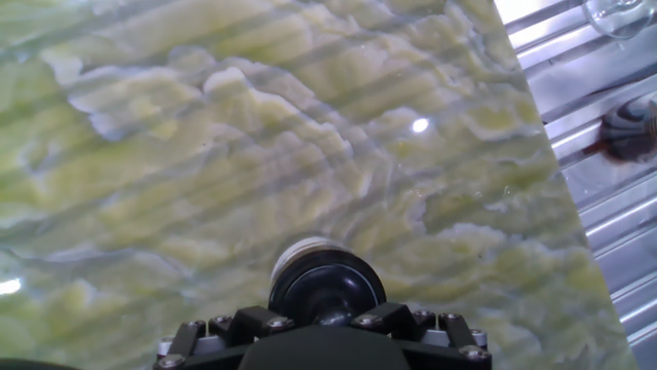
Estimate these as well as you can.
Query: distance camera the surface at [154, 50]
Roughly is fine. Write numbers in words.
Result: Three hundred forty-four millimetres.
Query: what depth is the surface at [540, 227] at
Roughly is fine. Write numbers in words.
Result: Three hundred eighty-five millimetres.
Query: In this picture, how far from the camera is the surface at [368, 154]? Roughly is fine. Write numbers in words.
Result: Three hundred sixty-five millimetres.
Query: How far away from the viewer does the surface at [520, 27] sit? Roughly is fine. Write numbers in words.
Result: Three hundred eighty-six millimetres.
